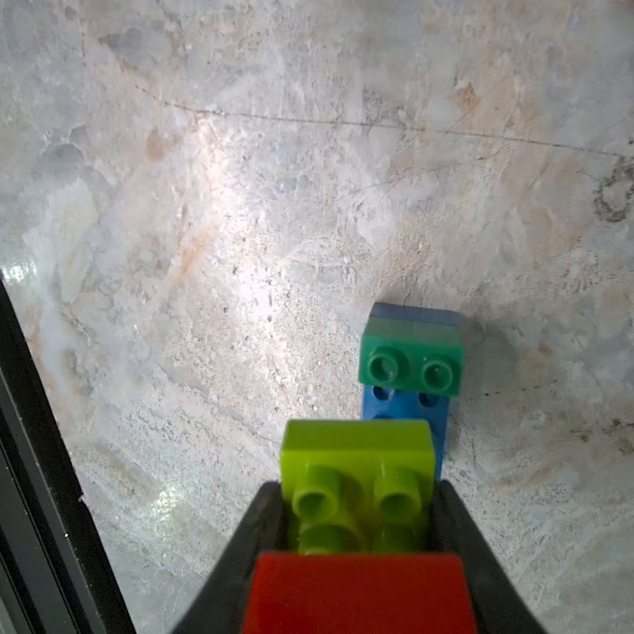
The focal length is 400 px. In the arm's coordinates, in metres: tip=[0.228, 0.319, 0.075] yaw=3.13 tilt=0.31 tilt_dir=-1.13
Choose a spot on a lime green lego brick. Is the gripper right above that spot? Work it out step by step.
Lime green lego brick: at (356, 468)
Going straight down, the gripper lands at: (347, 503)
Gap right in the image ≈ 0.003 m
Gap up in the image ≈ 0.018 m
Image right, in the arm's axes = (cos(yaw), sin(yaw)) = (cos(3.13), sin(3.13)) = (-1.000, 0.012)
Image up, in the arm's axes = (-sin(yaw), cos(yaw)) = (-0.012, -1.000)
Move = gap right × image right + gap up × image up = 0.003 × (-1.000, 0.012) + 0.018 × (-0.012, -1.000) = (-0.003, -0.018) m
New position = tip + move = (0.228, 0.319) + (-0.003, -0.018) = (0.225, 0.301) m
Length of the move = √((-0.003)² + (-0.018)²) = 0.018 m
Lined up (within 0.02 m)? 0.018 < 0.02, so yes
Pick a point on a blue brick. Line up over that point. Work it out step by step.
Blue brick: at (391, 311)
Going straight down, the gripper lands at: (347, 503)
Gap right in the image ≈ 0.008 m
Gap up in the image ≈ 0.027 m
Image right, in the arm's axes = (cos(yaw), sin(yaw)) = (cos(3.13), sin(3.13)) = (-1.000, 0.012)
Image up, in the arm's axes = (-sin(yaw), cos(yaw)) = (-0.012, -1.000)
Move = gap right × image right + gap up × image up = 0.008 × (-1.000, 0.012) + 0.027 × (-0.012, -1.000) = (-0.008, -0.027) m
New position = tip + move = (0.228, 0.319) + (-0.008, -0.027) = (0.220, 0.292) m
Length of the move = √((-0.008)² + (-0.027)²) = 0.028 m
Lined up to begin with (within 0.02 m)? 0.028 ≥ 0.02, so no
